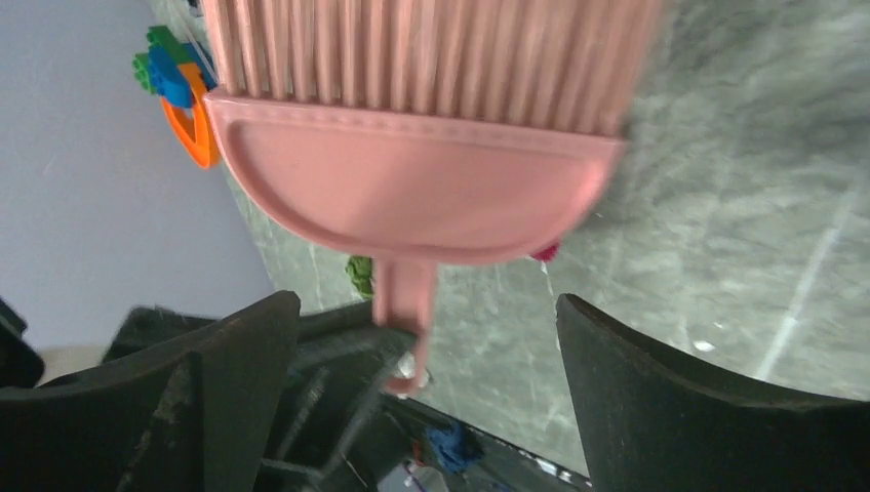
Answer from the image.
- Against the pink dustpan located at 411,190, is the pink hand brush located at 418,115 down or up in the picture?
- Up.
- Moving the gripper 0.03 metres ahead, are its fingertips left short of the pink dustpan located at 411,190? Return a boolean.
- False
